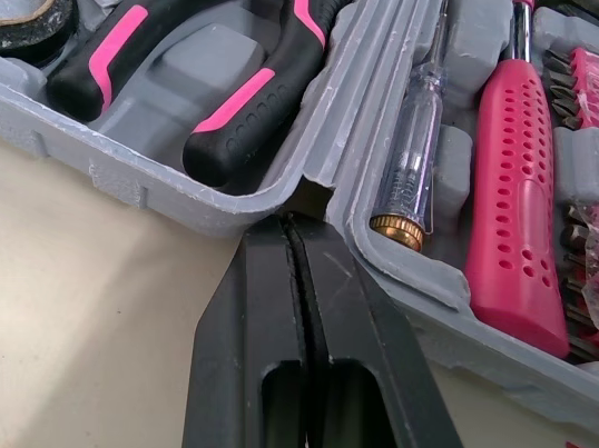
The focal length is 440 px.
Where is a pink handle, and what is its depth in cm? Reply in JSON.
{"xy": [511, 276], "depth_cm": 9.0}
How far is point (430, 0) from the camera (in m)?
0.14
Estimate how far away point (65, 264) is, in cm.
9.7
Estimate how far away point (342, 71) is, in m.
0.11
